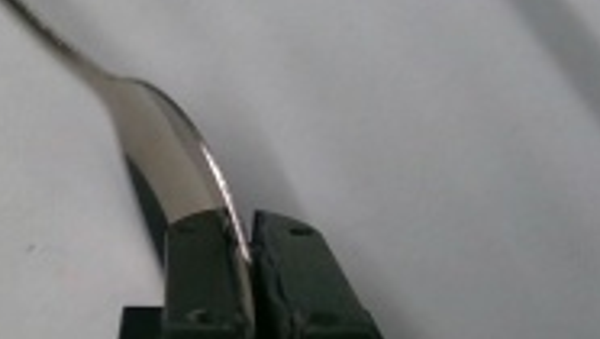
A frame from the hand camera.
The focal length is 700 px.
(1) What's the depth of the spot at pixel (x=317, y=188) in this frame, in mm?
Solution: About 127 mm
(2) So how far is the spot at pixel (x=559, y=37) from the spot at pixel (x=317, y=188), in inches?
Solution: About 2.1 in
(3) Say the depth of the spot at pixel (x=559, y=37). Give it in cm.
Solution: About 14.1 cm
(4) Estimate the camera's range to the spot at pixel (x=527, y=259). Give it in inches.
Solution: About 4.8 in
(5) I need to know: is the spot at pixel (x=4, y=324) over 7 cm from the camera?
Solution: Yes
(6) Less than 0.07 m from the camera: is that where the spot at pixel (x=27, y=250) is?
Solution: No
